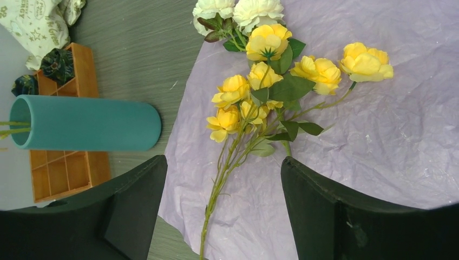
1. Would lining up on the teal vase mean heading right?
No.
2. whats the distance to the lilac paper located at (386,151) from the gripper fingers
23.3 cm.
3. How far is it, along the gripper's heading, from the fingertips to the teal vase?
14.0 cm.
